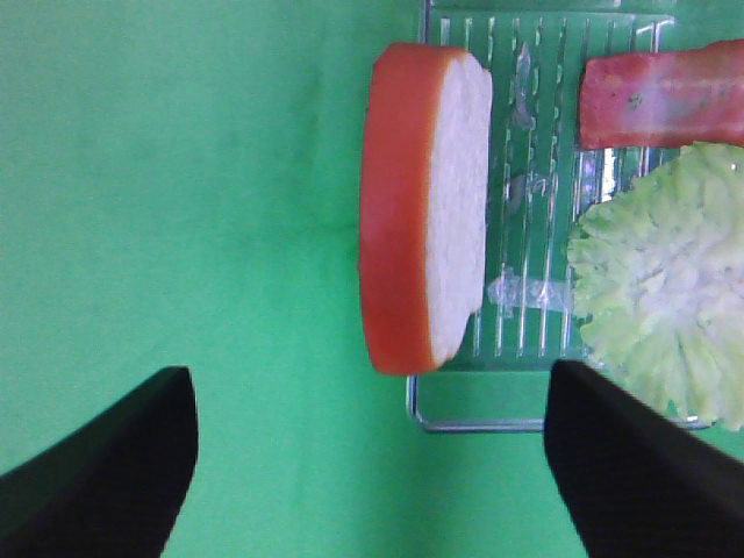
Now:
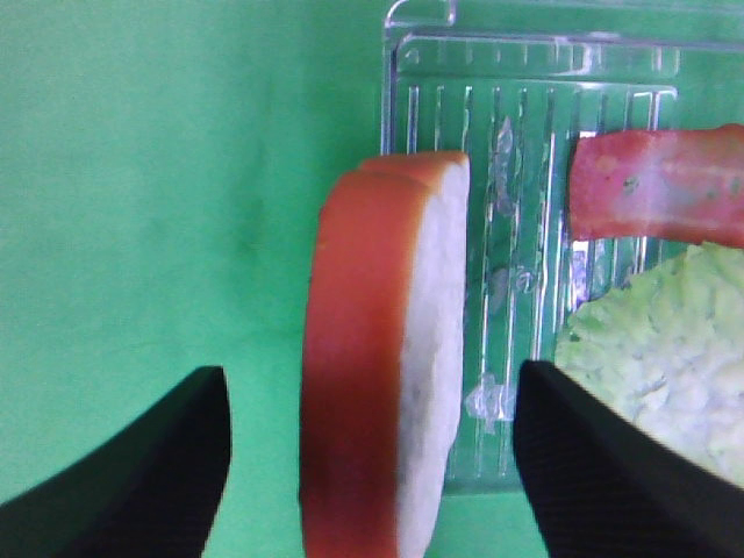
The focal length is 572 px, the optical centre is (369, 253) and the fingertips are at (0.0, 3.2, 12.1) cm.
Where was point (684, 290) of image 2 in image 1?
[678, 186]
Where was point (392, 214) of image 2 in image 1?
[423, 72]
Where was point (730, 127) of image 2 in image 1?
[719, 44]
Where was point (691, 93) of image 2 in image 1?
[688, 21]
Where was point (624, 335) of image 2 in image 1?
[628, 231]
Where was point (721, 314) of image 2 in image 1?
[709, 202]
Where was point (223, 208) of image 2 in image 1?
[285, 123]
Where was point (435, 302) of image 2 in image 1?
[458, 151]
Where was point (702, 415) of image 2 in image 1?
[693, 292]
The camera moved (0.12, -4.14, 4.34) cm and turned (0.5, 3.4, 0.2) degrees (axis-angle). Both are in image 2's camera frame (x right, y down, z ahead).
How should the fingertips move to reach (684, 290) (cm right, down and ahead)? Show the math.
Match in image 1: (678, 186)
Lens distortion: small
Corrected for the turn = (678, 186) rotated by (-0.5, -3.4, -0.2) degrees = (635, 192)
Shift in y = 192 − 290 = -98 px
Pixels from centre = 192 − 253 = -61 px
Depth = (focal length × move down − pixels from centre × move ahead) ÷ shift = (572 × (-4.14) − (-61) × 4.34) ÷ (-98) = (-2368.08 − (-264.74)) ÷ (-98) = -2103.34 ÷ (-98) = 21.5 cm
Right of the camera ≈ 11.7 cm
Down from the camera ≈ 1.3 cm
From the fingertips = (right, down, depth) − fingertips = (11.7, 1.3, 21.5) − (0.0, 3.2, 12.1) = (11.7, -1.9, 9.4) cm
Between the fingers? no
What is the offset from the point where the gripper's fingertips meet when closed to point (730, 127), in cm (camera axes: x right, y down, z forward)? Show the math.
Match in image 1: (719, 44)
Lens distortion: small
Corrected for the turn = (719, 44) rotated by (-0.5, -3.4, -0.2) degrees = (672, 55)
Shift in y = 55 − 127 = -72 px
Pixels from centre = 55 − 253 = -198 px
Depth = (focal length × move down − pixels from centre × move ahead) ÷ shift = (572 × (-4.14) − (-198) × 4.34) ÷ (-72) = (-2368.08 − (-859.32)) ÷ (-72) = -1508.76 ÷ (-72) = 21.0 cm
Right of the camera ≈ 13.1 cm
Down from the camera ≈ -4.6 cm
From the fingertips = (right, down, depth) − fingertips = (13.1, -4.6, 21.0) − (0.0, 3.2, 12.1) = (13.1, -7.8, 8.9) cm
Between the fingers? no
